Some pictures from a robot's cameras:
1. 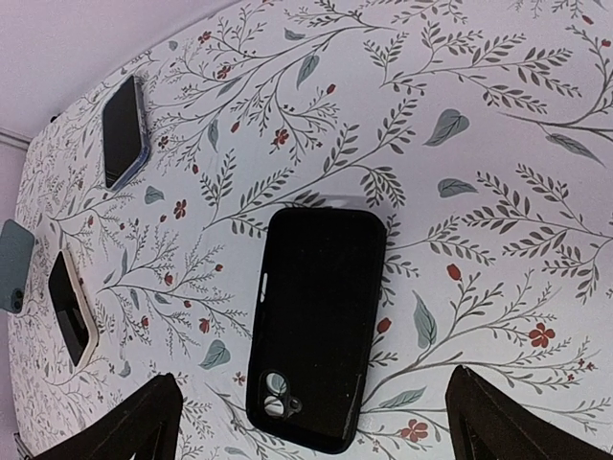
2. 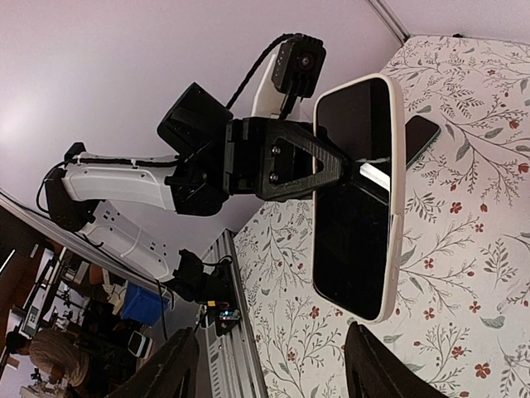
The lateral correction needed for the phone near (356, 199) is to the right.
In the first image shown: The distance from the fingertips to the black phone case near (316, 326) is 0.097 meters.
